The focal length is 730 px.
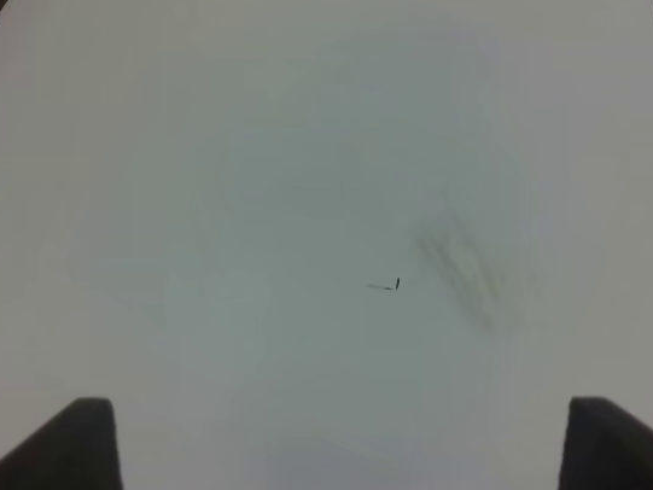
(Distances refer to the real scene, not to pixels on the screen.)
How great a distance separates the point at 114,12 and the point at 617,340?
15.53 inches

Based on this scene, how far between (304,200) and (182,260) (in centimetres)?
8.1

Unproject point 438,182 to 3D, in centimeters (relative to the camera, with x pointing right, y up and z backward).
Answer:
(6.9, 3.8, -45.3)

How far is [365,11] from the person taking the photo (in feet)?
1.762

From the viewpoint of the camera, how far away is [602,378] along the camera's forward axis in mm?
388

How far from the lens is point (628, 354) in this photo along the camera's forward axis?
0.396 metres

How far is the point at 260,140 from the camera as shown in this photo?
0.464 metres

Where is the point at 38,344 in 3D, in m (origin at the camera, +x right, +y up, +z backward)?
(-0.149, -0.051, -0.380)

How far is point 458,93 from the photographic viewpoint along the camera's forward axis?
19.51 inches

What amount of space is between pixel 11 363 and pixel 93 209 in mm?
100

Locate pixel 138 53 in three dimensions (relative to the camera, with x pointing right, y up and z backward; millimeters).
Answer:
(-128, 130, -500)

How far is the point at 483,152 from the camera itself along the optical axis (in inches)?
18.42

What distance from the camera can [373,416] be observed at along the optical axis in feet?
1.211

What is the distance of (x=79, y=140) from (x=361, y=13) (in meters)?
0.221

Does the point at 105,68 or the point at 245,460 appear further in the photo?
the point at 105,68

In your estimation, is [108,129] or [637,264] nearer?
[637,264]

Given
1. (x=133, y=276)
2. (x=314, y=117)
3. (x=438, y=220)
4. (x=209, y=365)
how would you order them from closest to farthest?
(x=209, y=365)
(x=133, y=276)
(x=438, y=220)
(x=314, y=117)

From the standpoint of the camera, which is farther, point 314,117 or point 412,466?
point 314,117

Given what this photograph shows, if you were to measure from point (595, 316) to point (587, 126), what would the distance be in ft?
0.469

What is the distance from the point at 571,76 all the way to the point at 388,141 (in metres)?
0.145

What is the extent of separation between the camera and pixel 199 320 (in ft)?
1.288

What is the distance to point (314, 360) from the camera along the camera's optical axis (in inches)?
15.11

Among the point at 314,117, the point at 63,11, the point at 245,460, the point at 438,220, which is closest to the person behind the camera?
the point at 245,460
